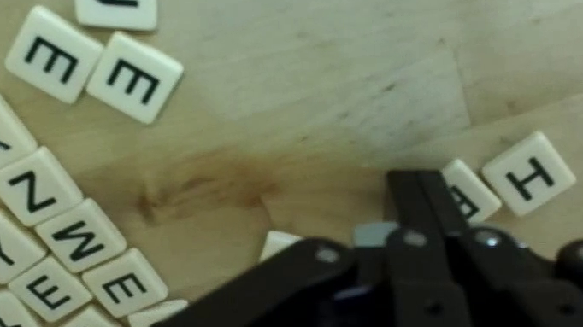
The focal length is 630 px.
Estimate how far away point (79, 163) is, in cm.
17.1
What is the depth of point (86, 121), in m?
0.165
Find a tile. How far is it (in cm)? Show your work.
Position in the image: (135, 77)
Edges: (99, 59), (168, 96)
Size in the image = sqrt((168 - 99)^2 + (96 - 59)^2) = 78 px
True size ≈ 1.9 cm
Distance from the camera = focal length * true size / size in the image = 630 * 1.9 / 78 = 15.3 cm
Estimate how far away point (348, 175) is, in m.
0.173
